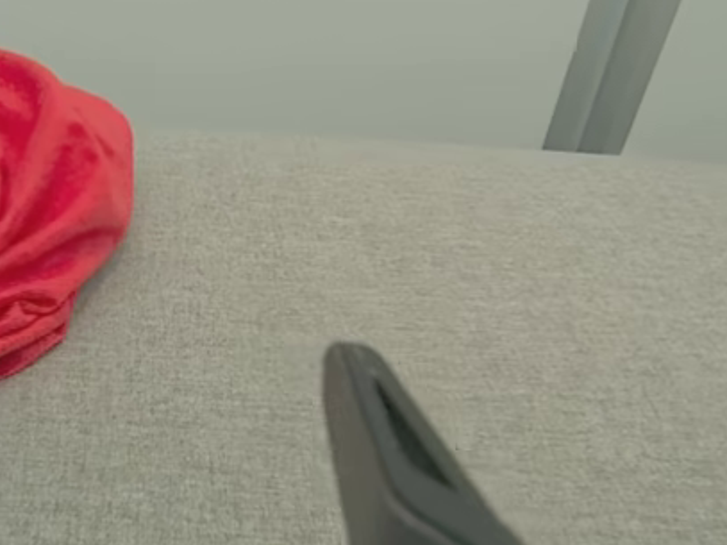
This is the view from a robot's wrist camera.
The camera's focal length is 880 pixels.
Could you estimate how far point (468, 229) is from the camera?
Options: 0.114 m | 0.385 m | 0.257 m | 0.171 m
0.385 m
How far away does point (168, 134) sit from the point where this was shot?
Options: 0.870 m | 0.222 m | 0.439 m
0.439 m
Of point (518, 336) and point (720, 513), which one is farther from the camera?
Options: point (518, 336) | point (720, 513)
point (518, 336)
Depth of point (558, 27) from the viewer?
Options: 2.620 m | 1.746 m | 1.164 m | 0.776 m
0.776 m
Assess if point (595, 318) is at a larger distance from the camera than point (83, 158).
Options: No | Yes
Yes
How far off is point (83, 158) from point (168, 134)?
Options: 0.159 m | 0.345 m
0.159 m
